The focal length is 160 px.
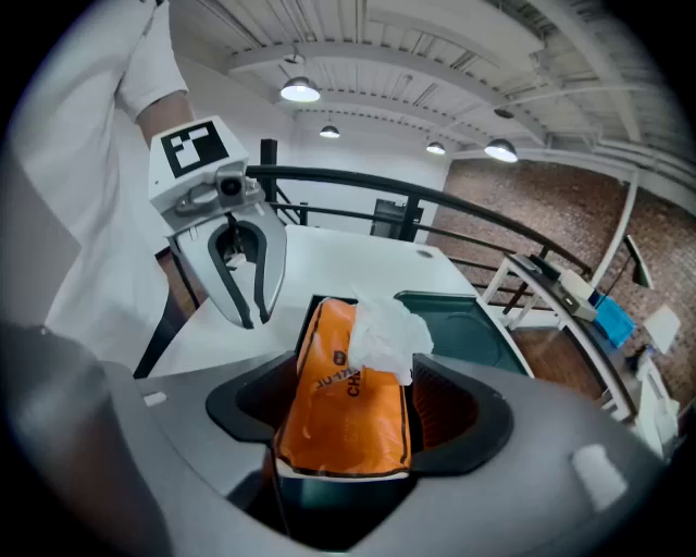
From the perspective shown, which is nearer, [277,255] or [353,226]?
[277,255]

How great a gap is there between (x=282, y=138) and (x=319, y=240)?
492.0 cm

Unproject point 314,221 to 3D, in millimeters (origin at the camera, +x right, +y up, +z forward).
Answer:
(-939, 1460, 4251)

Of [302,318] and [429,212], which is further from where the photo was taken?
[429,212]

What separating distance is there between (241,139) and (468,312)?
18.618 ft

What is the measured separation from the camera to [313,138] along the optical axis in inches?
139.86

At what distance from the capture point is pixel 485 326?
0.19m

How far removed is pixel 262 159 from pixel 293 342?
2147mm

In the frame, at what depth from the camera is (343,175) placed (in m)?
0.85

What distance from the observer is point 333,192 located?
4352 millimetres

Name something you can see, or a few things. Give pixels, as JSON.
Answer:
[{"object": "orange tissue pack", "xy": [337, 435]}, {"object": "white tissue", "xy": [383, 335]}]

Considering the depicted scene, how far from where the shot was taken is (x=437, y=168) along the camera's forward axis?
389.8 cm

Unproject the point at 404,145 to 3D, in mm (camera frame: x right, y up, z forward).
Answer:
(1437, 3458, 3572)

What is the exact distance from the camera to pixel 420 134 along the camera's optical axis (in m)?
3.35

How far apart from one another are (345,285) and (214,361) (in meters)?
0.26

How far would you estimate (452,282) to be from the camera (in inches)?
16.87

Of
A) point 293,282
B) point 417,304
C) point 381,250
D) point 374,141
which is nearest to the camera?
point 417,304

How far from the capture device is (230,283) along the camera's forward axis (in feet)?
0.38
